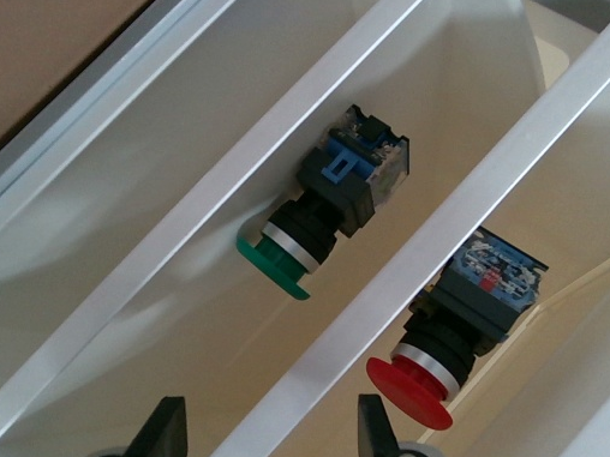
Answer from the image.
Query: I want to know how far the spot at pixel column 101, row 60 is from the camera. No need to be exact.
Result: About 19 centimeters from the camera.
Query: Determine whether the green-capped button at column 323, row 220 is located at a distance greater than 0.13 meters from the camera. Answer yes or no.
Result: Yes.
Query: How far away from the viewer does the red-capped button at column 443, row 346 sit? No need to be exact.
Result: Close to 18 centimeters.
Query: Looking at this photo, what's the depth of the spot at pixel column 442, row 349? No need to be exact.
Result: Its depth is about 18 centimeters.
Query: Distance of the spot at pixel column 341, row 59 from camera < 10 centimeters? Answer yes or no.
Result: No.
